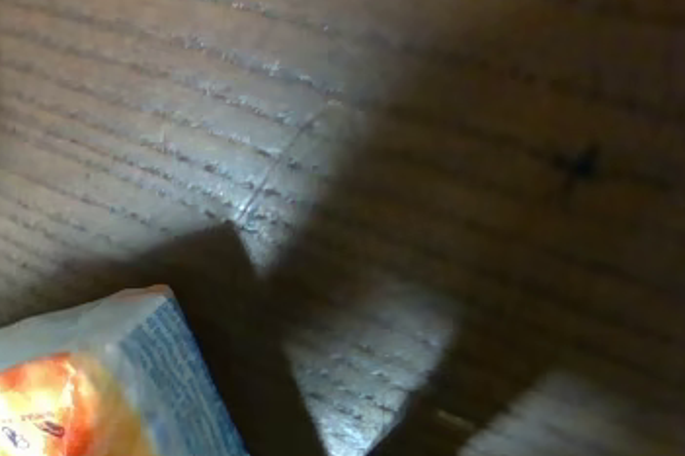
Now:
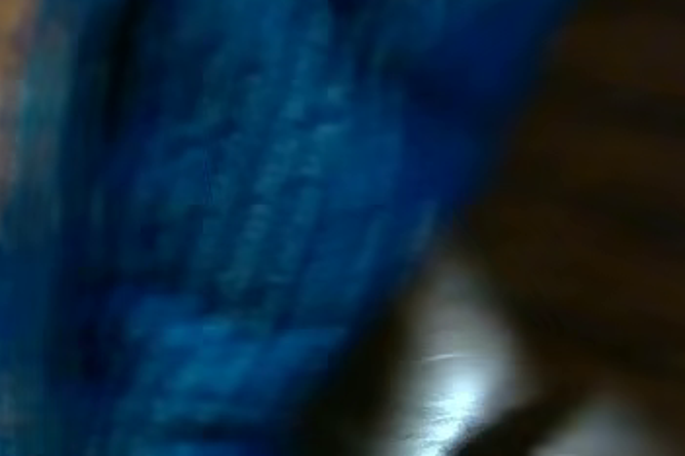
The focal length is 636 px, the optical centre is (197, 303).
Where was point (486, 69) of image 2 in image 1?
out of view
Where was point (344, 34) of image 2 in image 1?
out of view
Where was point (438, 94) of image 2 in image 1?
out of view
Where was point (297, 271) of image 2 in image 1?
out of view
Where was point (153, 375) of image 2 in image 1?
out of view
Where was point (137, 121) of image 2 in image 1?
out of view
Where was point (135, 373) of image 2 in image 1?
out of view
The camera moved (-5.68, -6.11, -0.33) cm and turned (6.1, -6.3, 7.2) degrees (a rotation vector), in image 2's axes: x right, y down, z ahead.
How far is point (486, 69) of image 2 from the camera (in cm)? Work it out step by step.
Same point in image 1: out of view, so can't triangulate
Estimated depth ≈ 7.0 cm
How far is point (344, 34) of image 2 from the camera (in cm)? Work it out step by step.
Same point in image 1: out of view, so can't triangulate
Estimated depth ≈ 7.3 cm
